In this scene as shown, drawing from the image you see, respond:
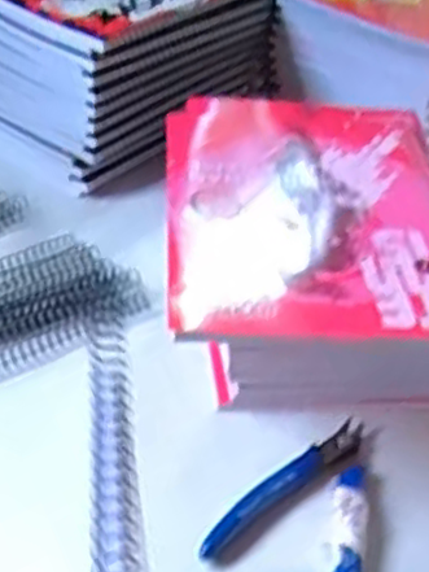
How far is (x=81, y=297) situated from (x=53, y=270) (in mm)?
31

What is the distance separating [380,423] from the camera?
48.8cm

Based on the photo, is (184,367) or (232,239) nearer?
(232,239)

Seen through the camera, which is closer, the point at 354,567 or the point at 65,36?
the point at 354,567

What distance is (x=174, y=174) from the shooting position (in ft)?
1.567

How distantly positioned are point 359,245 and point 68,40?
0.876 ft

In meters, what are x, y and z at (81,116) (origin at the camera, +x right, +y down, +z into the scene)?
(-0.093, -0.119, 0.600)

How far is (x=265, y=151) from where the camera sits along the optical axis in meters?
0.505

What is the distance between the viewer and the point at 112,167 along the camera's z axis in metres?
0.635

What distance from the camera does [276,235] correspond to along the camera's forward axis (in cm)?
44.1

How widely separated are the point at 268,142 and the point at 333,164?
41 mm

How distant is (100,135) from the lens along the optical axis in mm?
610

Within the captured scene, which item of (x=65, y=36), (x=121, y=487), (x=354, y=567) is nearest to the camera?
(x=121, y=487)

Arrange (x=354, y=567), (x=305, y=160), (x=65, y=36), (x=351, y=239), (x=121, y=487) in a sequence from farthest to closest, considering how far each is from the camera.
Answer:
(x=65, y=36), (x=305, y=160), (x=351, y=239), (x=354, y=567), (x=121, y=487)

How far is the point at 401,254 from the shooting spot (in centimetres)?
43.8

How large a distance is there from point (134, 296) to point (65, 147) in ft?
0.463

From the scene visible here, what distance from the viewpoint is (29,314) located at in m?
0.522

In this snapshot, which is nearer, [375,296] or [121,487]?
[121,487]

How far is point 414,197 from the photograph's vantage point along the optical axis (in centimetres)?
48.2

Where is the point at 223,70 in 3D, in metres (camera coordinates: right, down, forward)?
(0.007, -0.172, 0.695)

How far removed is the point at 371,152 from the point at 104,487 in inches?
12.48

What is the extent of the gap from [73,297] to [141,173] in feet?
0.518

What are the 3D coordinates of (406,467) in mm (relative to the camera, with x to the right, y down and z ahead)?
(98, 94, 471)
